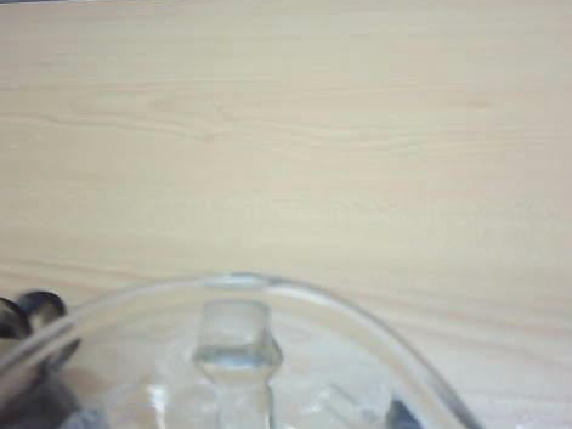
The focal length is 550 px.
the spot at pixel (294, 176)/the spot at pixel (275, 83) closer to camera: spot at pixel (294, 176)
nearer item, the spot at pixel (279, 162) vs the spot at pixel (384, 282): spot at pixel (384, 282)
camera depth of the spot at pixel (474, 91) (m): 0.340
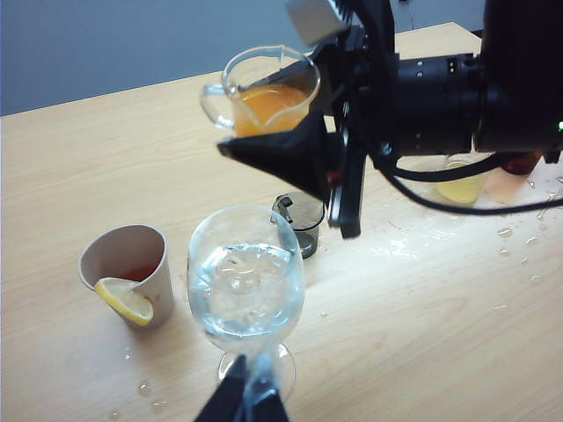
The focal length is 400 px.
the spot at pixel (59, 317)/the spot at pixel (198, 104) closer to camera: spot at pixel (59, 317)
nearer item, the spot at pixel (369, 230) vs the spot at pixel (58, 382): spot at pixel (58, 382)
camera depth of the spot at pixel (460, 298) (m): 0.437
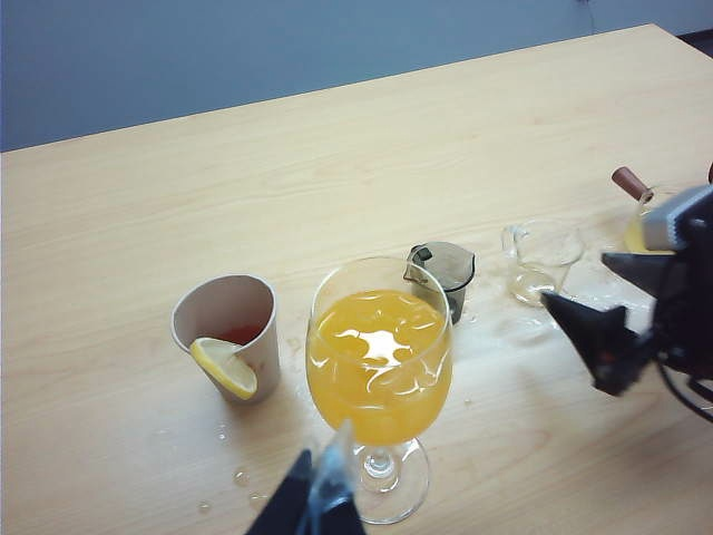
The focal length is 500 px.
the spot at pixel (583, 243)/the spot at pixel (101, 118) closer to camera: spot at pixel (583, 243)
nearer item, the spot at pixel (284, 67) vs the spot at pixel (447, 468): spot at pixel (447, 468)
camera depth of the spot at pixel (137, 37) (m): 1.608
